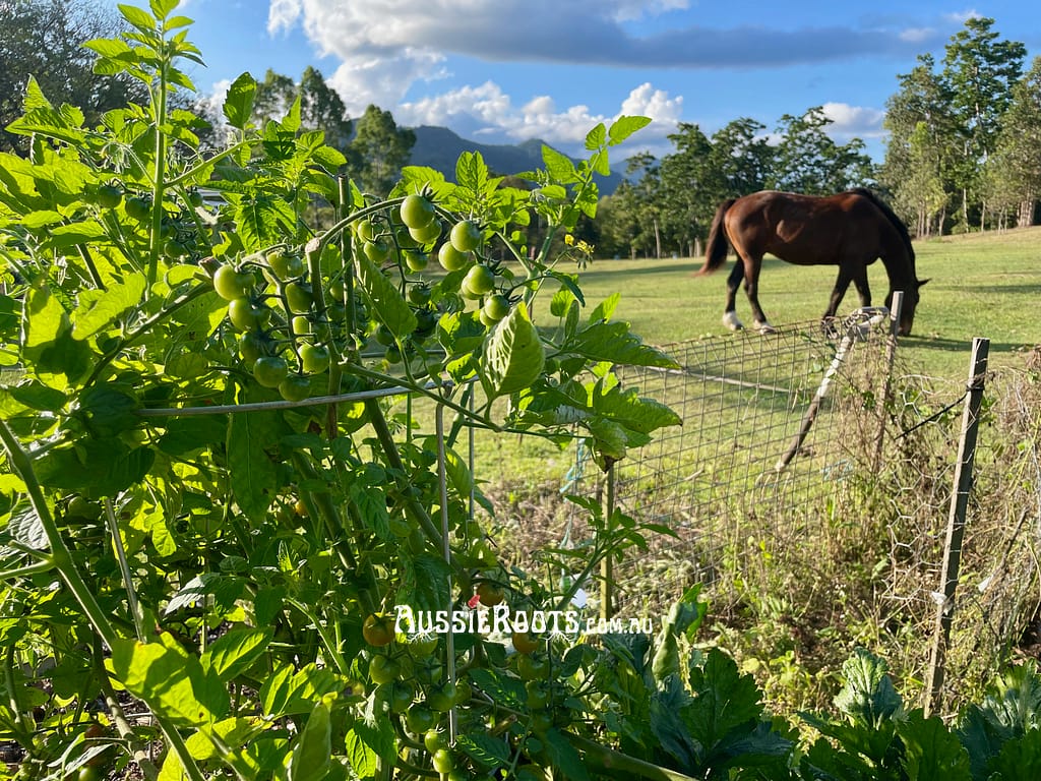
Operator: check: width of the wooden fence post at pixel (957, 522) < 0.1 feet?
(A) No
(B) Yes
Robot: A
